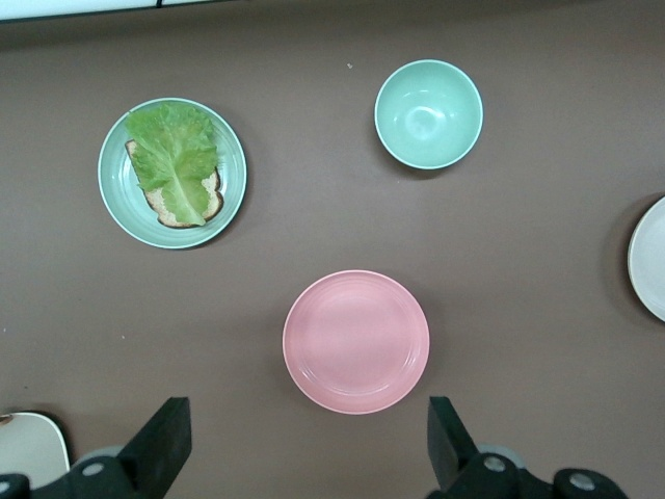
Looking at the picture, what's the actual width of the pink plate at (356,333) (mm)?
Probably around 197 millimeters.
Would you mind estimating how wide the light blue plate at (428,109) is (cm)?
Around 13.6 centimeters, I'd say.
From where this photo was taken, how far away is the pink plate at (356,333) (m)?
About 0.563 meters from the camera.
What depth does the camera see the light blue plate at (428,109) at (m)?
Approximately 0.538 meters.
